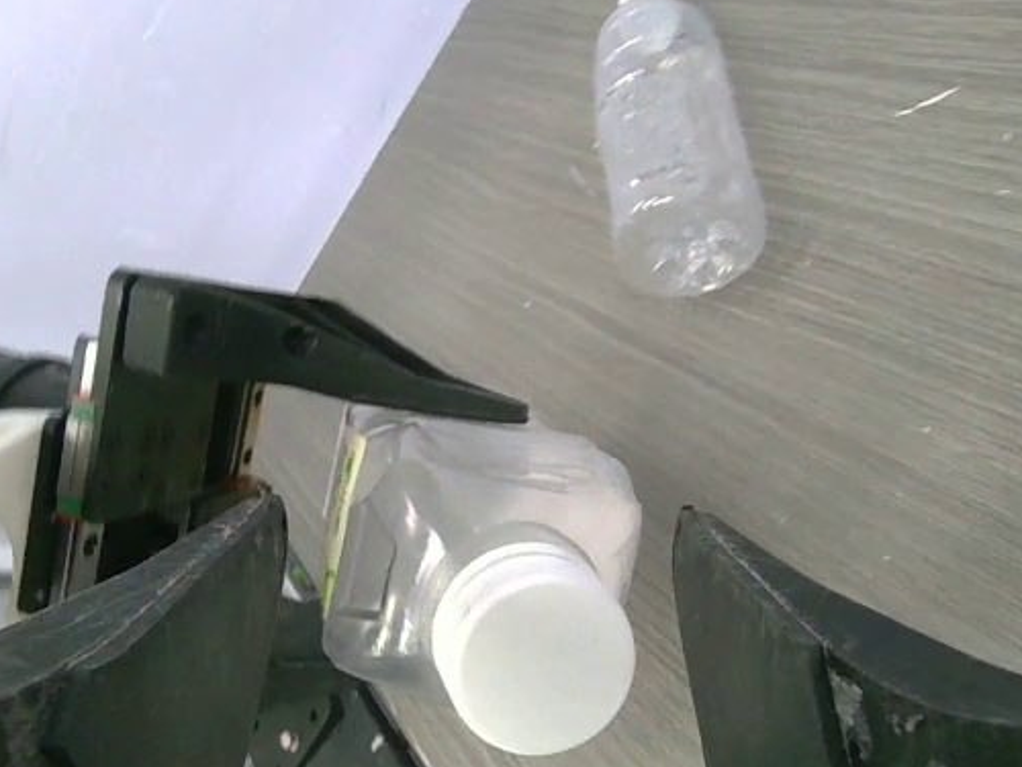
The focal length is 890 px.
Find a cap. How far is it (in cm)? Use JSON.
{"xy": [532, 628], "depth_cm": 17.6}
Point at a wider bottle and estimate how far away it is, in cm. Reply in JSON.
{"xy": [483, 516], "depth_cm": 20.9}
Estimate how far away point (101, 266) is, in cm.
70.3
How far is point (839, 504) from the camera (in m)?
0.330
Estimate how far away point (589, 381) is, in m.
0.445
